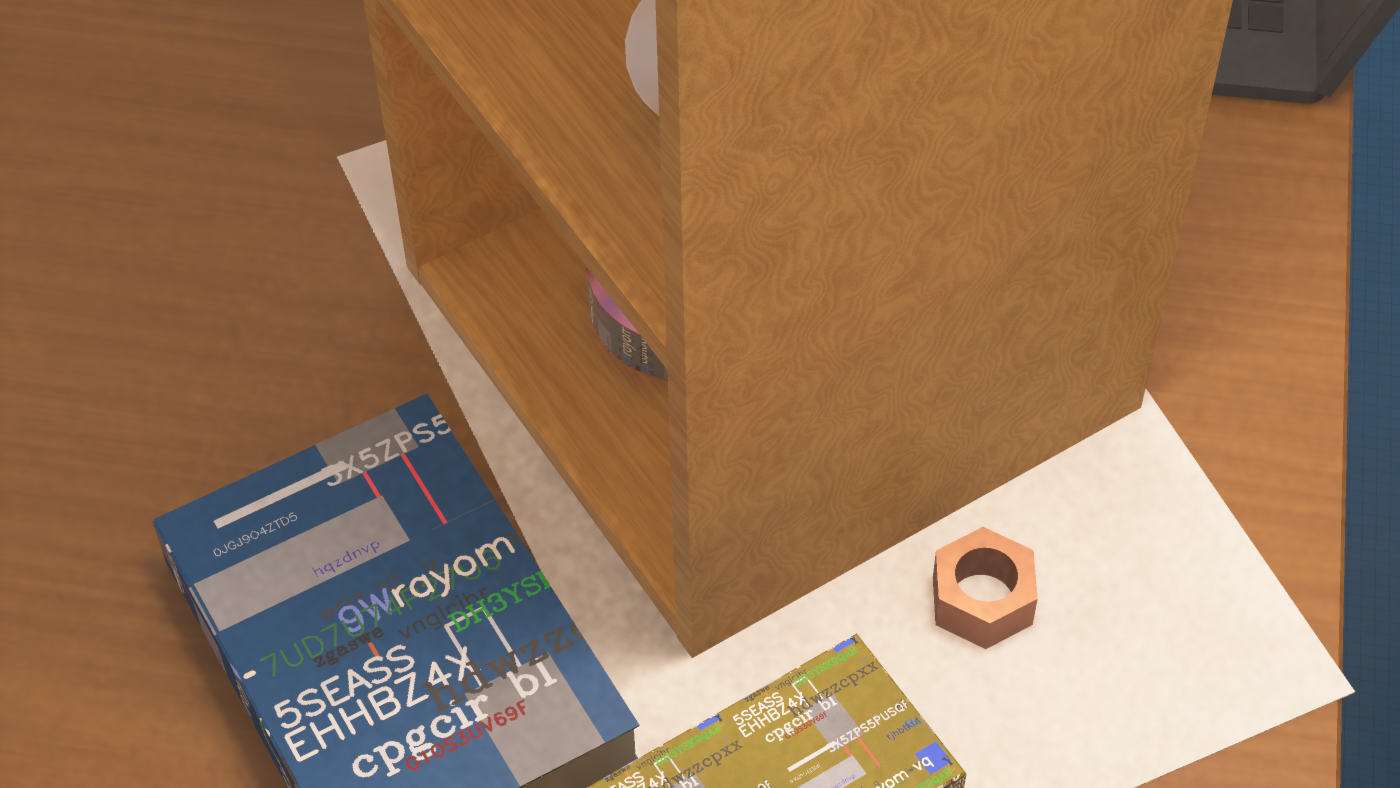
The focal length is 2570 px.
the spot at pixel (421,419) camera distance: 103.8 centimeters.
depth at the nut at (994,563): 102.2 centimeters.
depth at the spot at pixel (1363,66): 240.1 centimeters.
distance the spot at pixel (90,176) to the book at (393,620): 29.9 centimeters.
